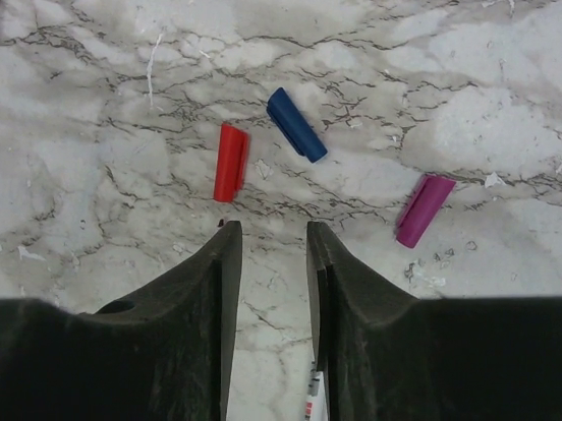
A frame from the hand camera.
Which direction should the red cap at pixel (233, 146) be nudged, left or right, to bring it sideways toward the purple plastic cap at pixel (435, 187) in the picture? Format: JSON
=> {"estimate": "right"}
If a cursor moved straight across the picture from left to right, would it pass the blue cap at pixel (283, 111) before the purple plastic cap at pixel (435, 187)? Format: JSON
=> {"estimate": "yes"}
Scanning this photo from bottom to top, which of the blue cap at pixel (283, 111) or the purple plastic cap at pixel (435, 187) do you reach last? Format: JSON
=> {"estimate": "the blue cap"}
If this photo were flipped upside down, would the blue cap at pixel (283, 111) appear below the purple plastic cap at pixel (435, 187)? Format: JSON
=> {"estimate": "yes"}
